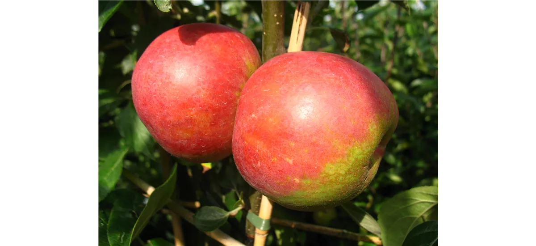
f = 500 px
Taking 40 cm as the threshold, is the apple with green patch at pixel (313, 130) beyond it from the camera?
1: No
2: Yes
1
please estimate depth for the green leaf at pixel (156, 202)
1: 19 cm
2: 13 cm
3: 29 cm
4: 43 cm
3
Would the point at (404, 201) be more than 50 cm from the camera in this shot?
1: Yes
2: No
2
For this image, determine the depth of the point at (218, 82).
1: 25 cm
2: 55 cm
1
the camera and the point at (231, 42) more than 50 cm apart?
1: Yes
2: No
2
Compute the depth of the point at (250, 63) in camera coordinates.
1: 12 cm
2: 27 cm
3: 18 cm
2
